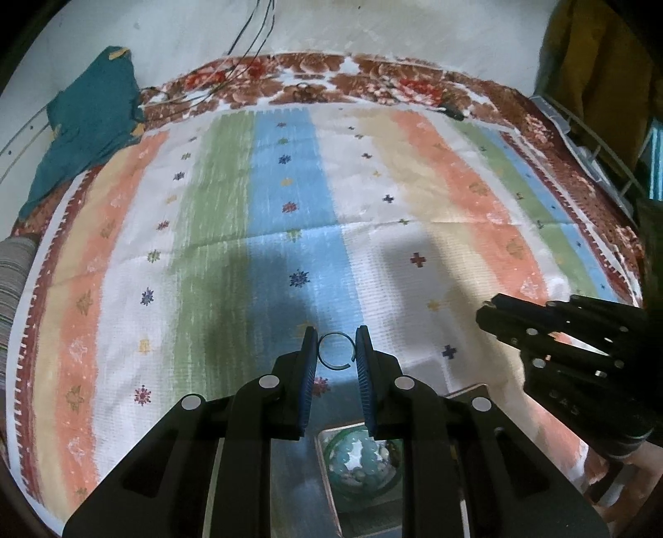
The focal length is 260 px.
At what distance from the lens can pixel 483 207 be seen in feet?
1.232

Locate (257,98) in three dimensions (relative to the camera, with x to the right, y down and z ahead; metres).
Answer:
(-0.206, -0.461, 0.532)

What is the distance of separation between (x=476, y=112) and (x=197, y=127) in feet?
2.718

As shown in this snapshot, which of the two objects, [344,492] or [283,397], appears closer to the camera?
[283,397]

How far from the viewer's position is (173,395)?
19.2 cm

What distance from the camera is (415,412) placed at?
0.063 meters

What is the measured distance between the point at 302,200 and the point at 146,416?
333 mm

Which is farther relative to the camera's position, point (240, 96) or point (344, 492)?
point (240, 96)

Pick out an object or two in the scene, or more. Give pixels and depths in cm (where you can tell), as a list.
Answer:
- striped cloth [232,232]: 30.5 cm
- shallow tray [325,464]: 17.6 cm
- teal garment [87,128]
- thin open ring [336,351]

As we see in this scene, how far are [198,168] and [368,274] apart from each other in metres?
0.342

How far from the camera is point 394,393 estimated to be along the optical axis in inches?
2.90

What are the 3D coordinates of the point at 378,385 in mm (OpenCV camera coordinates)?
(15, 38, 80)

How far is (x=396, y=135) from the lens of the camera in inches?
18.55

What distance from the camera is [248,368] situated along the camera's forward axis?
222 mm

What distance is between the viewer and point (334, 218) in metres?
0.328

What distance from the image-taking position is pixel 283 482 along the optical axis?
0.165 m

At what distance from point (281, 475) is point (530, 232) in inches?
20.48

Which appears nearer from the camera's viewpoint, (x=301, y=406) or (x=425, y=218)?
(x=301, y=406)
